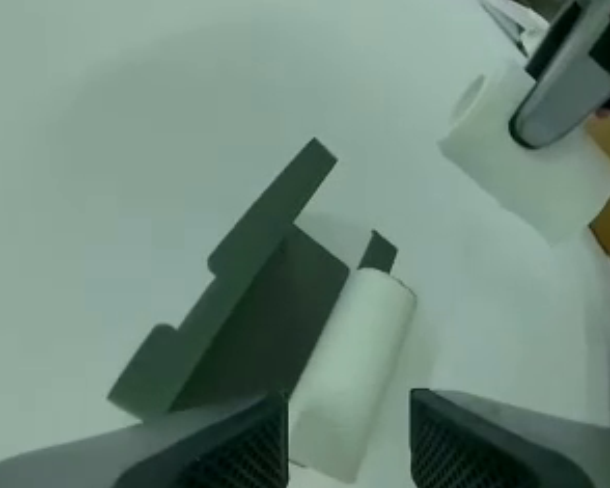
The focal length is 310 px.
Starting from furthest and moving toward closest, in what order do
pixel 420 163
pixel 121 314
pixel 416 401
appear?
pixel 420 163
pixel 121 314
pixel 416 401

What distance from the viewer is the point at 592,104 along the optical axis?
0.107m

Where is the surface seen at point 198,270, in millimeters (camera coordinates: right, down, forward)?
(-75, 19, 218)

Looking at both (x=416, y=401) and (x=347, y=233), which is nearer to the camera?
(x=416, y=401)

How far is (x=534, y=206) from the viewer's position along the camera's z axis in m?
0.163

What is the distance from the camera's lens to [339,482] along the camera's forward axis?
0.672 feet

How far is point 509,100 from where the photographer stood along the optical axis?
13.7 cm

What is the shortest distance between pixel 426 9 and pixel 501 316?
898mm

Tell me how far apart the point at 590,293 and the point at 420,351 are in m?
0.709

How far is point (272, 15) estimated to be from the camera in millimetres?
366

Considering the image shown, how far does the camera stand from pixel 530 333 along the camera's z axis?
0.410 metres

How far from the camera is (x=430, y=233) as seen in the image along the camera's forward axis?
1.184 feet

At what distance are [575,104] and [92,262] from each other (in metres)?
0.290

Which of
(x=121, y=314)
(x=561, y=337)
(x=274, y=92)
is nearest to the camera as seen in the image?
(x=121, y=314)

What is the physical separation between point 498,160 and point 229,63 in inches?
10.80

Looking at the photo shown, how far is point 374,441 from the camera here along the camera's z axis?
230mm

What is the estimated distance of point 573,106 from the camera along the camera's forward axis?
0.113 m

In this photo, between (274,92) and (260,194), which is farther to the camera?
(274,92)

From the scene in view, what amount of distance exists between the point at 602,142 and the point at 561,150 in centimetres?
90.2

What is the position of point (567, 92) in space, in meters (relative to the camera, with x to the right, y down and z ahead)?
(0.125, -0.075, 0.111)

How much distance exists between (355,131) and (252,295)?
236 mm

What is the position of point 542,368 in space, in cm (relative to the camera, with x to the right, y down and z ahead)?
(37.5, 20.5, 39.6)
